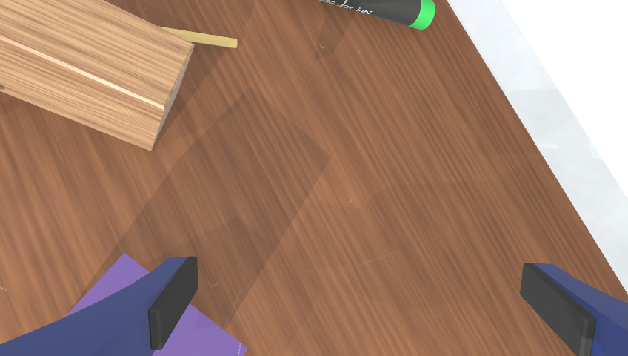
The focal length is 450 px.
The lateral correction needed for the driver bit is to the left.
The fingertips will meet the block located at (92, 64) after a gripper-frame move of 8.7 cm to the left, 5.4 cm up and 4.8 cm forward.
The sideways correction needed to align the end effector with pixel (309, 250) is 1.5 cm to the left.
The left/right displacement of pixel (496, 222) relative to the tool tip is 9.4 cm to the right.
